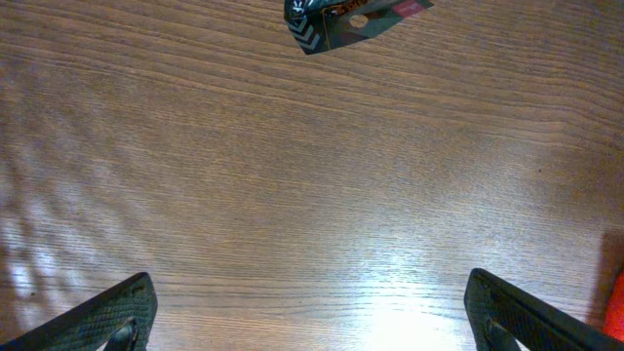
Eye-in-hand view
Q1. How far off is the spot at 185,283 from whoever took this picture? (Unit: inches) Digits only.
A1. 9.6

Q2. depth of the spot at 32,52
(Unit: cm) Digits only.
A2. 18.6

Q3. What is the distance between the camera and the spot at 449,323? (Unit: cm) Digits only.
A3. 27.7

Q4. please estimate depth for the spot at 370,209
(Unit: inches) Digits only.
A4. 9.3

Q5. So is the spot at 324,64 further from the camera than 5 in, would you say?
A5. yep

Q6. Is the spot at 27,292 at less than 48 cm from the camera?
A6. yep

